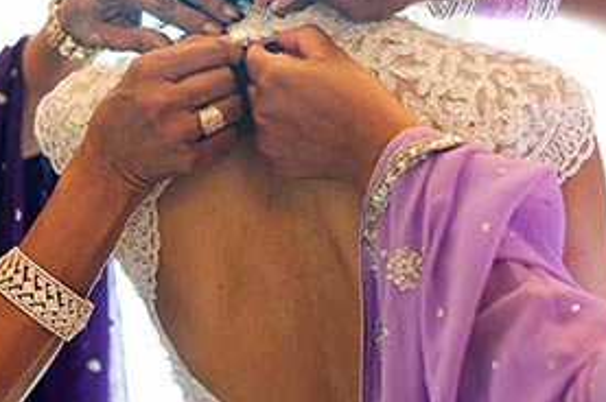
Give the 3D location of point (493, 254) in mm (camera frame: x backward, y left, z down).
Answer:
(-986, -131, 37)

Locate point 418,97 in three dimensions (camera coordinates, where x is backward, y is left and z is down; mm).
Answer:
(-1133, -92, -83)

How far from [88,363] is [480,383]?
27.4 inches

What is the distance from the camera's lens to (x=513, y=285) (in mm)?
990

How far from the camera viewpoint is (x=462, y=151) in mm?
1030

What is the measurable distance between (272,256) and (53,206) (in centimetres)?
20

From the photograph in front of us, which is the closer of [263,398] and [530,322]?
[530,322]

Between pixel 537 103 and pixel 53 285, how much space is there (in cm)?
44

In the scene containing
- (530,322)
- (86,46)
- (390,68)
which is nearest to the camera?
(530,322)

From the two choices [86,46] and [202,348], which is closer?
[202,348]

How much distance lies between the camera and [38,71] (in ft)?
5.14

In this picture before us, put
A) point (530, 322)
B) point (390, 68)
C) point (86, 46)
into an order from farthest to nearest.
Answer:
point (86, 46) > point (390, 68) > point (530, 322)

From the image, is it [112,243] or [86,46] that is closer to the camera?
[112,243]

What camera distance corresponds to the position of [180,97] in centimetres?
118

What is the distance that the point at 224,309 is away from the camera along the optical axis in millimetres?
1247

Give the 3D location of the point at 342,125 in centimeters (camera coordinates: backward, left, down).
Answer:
(-110, -3, -6)

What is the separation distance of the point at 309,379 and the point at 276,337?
0.15ft

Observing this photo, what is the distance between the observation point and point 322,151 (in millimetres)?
1114

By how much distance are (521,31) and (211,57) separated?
3.45 feet

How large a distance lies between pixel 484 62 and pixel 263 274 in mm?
266

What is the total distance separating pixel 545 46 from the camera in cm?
211

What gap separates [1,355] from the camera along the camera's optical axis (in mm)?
1236

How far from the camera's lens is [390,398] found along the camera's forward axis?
1.07 m
